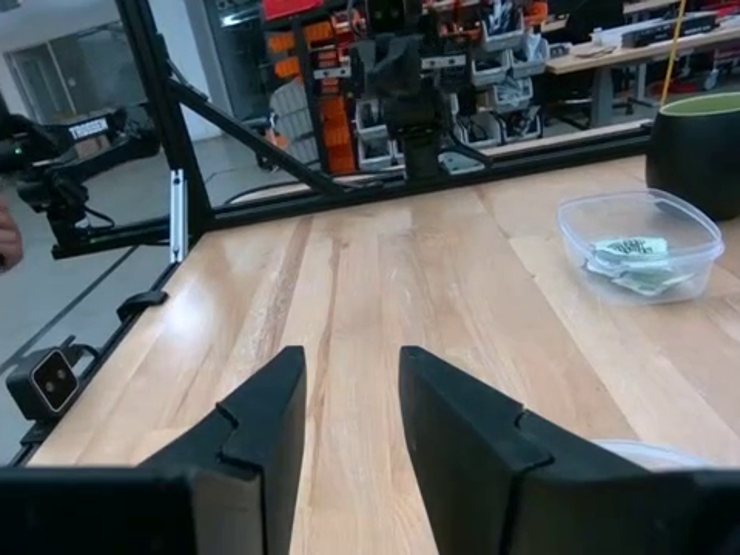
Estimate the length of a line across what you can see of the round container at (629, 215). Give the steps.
Physical size ≈ 12.3 cm
Edge pixels: (567, 253), (722, 240)
Apparent size = √((722 - 567)² + (253 - 240)²) = 156 px
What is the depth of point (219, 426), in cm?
6.8
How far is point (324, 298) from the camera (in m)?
0.513
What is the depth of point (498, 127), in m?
2.004
